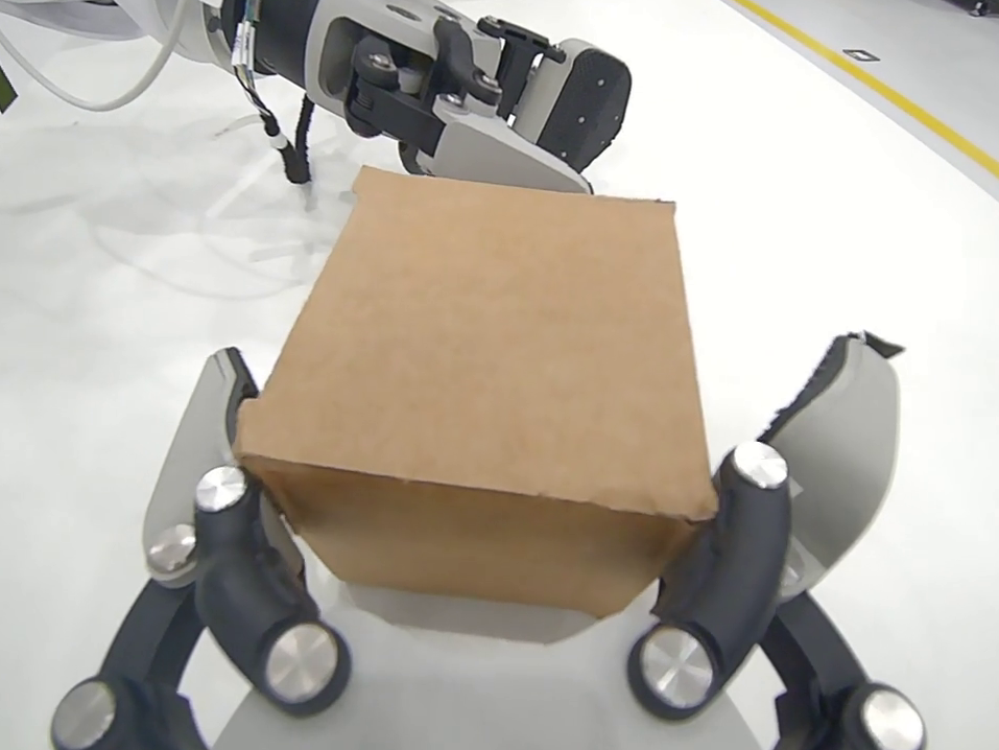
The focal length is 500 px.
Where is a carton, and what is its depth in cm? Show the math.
Pixel: (496, 355)
Endpoints: (272, 369), (702, 418)
Span in pixels = √((702 - 272)² + (418 - 369)²) = 433 px
True span ≈ 7.8 cm
Depth = focal length × true span / span in pixels = 500 × 7.8 / 433 = 9.0 cm
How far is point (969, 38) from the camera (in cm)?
220.7
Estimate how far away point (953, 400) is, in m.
0.18
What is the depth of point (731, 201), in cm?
25.6
